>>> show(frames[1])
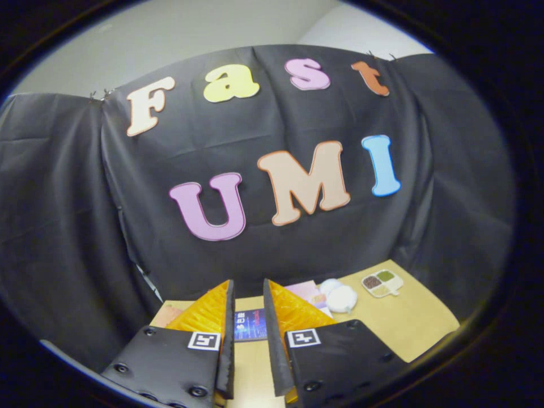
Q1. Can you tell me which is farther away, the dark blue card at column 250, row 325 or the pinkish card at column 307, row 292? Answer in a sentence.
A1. Of the dark blue card at column 250, row 325 and the pinkish card at column 307, row 292, the one with the larger depth is the pinkish card.

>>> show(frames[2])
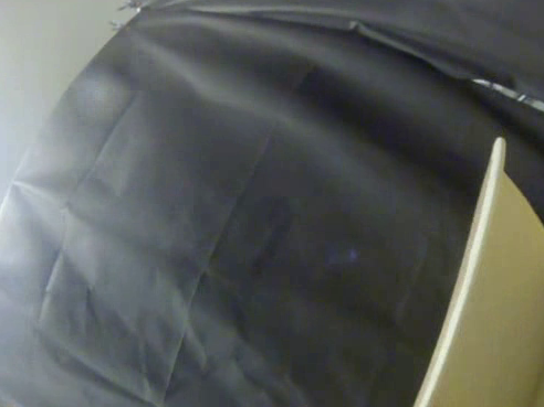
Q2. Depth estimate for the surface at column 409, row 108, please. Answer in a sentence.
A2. Seen from the camera, the surface at column 409, row 108 lies at a depth of 27.7 in.

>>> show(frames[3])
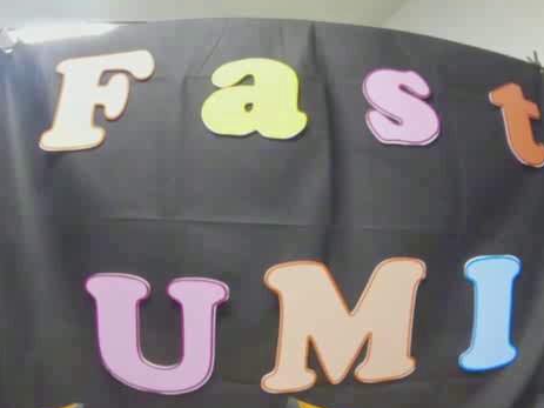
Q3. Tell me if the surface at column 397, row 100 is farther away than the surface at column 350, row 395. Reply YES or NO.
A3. YES

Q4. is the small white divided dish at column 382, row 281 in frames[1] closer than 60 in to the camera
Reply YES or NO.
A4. YES

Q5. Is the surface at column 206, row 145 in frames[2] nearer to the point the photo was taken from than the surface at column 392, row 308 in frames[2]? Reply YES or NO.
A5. NO

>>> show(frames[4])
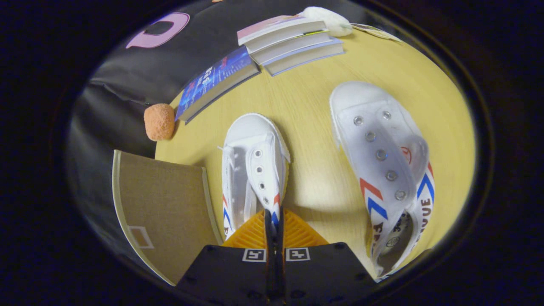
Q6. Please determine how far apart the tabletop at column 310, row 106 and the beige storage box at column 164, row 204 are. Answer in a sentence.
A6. distance from the tabletop at column 310, row 106 to the beige storage box at column 164, row 204 is roughly 10.4 in

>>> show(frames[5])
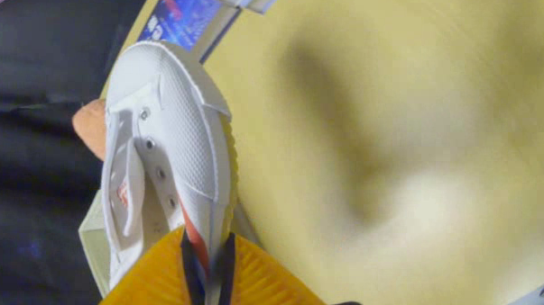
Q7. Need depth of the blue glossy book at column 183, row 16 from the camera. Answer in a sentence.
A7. The blue glossy book at column 183, row 16 is at a depth of 15.0 in.

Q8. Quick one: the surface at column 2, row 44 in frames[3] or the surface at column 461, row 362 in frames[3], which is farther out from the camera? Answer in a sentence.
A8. Comparing how far the surface at column 461, row 362 in frames[3] and the surface at column 2, row 44 in frames[3] are from the camera, the farther is the surface at column 2, row 44 in frames[3].

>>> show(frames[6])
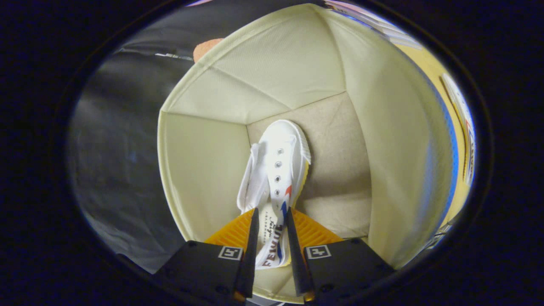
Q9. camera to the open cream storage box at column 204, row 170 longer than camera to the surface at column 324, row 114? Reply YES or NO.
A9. NO

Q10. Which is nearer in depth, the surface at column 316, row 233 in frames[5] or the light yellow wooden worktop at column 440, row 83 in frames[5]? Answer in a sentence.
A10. Between the surface at column 316, row 233 in frames[5] and the light yellow wooden worktop at column 440, row 83 in frames[5], the one more in the foreground is the light yellow wooden worktop at column 440, row 83 in frames[5].

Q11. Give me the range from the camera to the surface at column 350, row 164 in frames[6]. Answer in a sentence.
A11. From where the picture was taken, the surface at column 350, row 164 in frames[6] is about 6.8 in away.

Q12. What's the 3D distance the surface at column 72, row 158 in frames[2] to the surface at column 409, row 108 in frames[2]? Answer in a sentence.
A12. The Euclidean distance from the surface at column 72, row 158 in frames[2] to the surface at column 409, row 108 in frames[2] measures 31.2 in.

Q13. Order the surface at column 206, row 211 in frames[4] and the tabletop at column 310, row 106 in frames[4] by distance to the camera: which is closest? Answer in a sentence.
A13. Measured from the camera, the closer of the surface at column 206, row 211 in frames[4] and the tabletop at column 310, row 106 in frames[4] is the tabletop at column 310, row 106 in frames[4].

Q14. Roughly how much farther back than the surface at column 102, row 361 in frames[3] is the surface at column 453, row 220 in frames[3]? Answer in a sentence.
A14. Measured from the camera, the surface at column 453, row 220 in frames[3] sits behind the surface at column 102, row 361 in frames[3] by 5.1 in.

